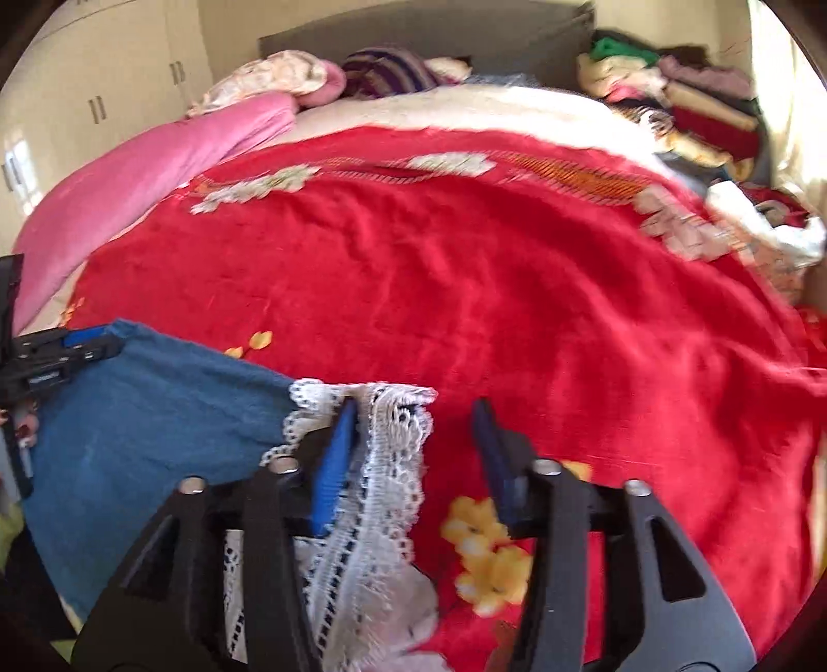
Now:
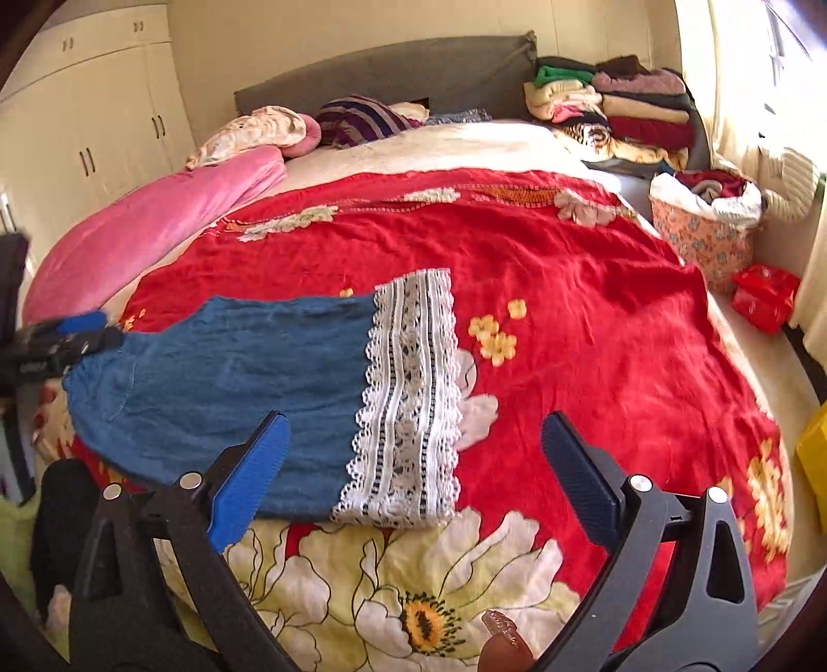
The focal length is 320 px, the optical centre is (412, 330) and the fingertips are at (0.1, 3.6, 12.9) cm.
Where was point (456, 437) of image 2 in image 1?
out of view
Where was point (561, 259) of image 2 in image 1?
[662, 338]
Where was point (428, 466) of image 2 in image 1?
out of view
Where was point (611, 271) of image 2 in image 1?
[732, 373]
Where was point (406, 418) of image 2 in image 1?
out of view
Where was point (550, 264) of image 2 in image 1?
[644, 350]
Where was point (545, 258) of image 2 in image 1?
[635, 330]
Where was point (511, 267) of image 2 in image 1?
[573, 348]
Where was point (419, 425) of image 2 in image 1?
out of view
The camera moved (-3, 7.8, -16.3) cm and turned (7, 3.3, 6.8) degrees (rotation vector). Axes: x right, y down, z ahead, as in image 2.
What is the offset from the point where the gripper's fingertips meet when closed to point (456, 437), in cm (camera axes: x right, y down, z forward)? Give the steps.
Match in image 1: out of view, so can't triangulate
Depth ≈ 18.5 cm
Right of the camera ≈ 2.6 cm
Down from the camera ≈ 6.5 cm
Offset = (right, down, depth) - fingertips = (2.6, 6.5, 18.5) - (0.1, 3.6, 12.9) = (2.5, 2.9, 5.6) cm
Would closing now pinch that exact spot? no
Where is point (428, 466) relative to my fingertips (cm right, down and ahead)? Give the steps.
Match in image 1: out of view, so can't triangulate
Depth ≈ 16.0 cm
Right of the camera ≈ 0.8 cm
Down from the camera ≈ 7.3 cm
Offset = (right, down, depth) - fingertips = (0.8, 7.3, 16.0) - (0.1, 3.6, 12.9) = (0.7, 3.7, 3.1) cm
Would closing now pinch that exact spot? no
